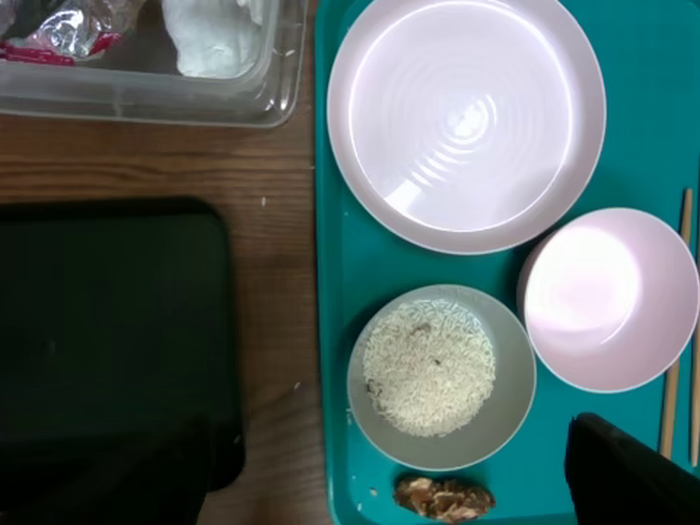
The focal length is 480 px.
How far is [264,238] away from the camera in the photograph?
33.2cm

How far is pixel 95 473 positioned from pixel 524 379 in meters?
0.284

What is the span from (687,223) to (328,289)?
0.879 ft

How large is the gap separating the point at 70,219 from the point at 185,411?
0.491 feet

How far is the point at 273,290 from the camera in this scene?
33.6cm

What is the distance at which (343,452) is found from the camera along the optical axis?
0.341m

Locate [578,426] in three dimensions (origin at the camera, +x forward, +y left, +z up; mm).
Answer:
(89, -45, -32)

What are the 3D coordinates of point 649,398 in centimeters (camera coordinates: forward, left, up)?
(34.2, -23.0, -10.5)

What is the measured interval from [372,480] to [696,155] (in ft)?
1.113

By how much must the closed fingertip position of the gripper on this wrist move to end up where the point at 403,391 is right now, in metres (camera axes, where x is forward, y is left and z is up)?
(0.225, -0.029, -0.054)

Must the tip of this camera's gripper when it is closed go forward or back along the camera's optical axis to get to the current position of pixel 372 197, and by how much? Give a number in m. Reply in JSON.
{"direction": "forward", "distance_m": 0.222}

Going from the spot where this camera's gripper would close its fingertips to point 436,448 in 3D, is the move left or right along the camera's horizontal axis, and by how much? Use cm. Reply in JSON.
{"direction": "right", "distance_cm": 5.1}

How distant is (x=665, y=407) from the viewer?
33.9 centimetres

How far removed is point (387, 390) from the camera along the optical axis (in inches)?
12.62

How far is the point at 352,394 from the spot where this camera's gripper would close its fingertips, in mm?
219

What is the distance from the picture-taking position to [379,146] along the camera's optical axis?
0.319m

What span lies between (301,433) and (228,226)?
0.156m

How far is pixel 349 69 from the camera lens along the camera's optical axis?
305 millimetres

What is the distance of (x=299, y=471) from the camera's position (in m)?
0.347

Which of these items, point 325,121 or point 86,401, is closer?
point 325,121

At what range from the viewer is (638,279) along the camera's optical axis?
0.319 metres

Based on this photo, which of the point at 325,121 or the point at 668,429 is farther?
the point at 668,429

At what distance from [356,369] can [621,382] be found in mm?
177

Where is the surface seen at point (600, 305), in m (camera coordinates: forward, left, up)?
(0.330, -0.182, -0.031)
